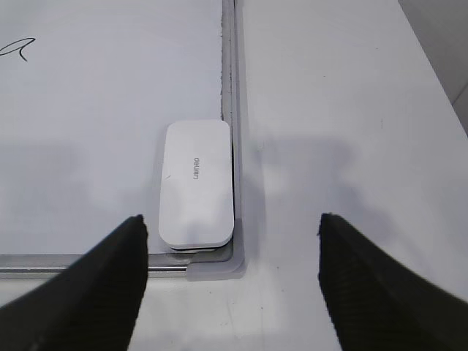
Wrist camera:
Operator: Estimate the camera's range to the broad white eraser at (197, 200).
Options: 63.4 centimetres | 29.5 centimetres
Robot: 29.5 centimetres
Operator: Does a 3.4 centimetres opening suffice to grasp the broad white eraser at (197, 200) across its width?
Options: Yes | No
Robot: No
